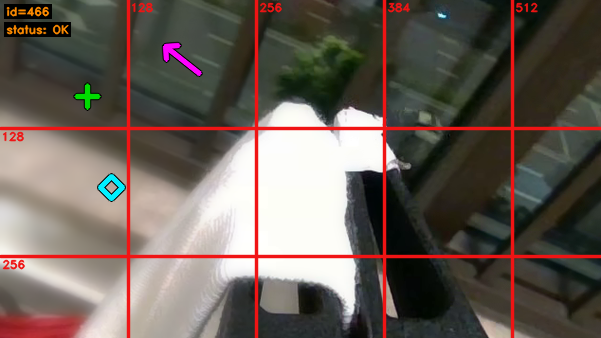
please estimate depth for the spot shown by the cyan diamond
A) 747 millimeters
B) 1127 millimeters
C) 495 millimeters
A)
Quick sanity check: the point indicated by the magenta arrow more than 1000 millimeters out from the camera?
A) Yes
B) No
B)
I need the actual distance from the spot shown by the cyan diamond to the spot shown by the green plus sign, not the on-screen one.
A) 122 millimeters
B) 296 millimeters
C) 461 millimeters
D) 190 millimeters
A)
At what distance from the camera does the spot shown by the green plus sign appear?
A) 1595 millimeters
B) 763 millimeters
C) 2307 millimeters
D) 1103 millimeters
B)
